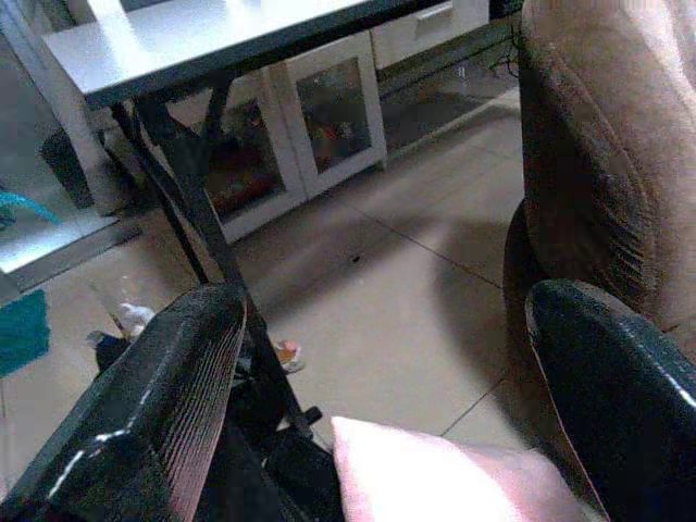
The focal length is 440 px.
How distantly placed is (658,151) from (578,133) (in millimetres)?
70

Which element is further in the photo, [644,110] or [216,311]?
[644,110]

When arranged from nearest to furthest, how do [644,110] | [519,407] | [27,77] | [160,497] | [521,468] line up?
[160,497] → [644,110] → [521,468] → [519,407] → [27,77]

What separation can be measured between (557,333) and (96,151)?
57.21 inches

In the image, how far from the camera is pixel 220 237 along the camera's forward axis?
0.587m

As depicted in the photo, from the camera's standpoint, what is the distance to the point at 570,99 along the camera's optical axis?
443 mm

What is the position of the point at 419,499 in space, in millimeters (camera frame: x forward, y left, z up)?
(563, -88, -305)

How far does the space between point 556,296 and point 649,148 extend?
1.333ft

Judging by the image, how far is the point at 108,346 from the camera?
2.513 ft

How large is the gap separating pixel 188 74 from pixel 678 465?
1.533 feet

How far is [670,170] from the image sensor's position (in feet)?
1.325

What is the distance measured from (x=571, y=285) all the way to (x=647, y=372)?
3.3 cm

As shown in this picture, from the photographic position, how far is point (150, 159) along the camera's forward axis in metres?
0.855

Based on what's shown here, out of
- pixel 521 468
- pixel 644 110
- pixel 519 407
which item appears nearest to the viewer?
pixel 644 110

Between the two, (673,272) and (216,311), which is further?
(673,272)

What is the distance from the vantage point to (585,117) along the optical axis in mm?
431

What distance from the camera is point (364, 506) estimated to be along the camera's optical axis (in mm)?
559

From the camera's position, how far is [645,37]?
454mm

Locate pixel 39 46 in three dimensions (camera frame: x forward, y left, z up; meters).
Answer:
(1.173, 0.816, 0.563)

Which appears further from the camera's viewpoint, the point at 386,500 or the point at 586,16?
the point at 386,500

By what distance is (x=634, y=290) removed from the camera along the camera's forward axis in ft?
1.467

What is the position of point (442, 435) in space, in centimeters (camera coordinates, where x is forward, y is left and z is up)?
(84.5, -17.6, -33.5)

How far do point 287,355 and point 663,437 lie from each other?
3.074 feet
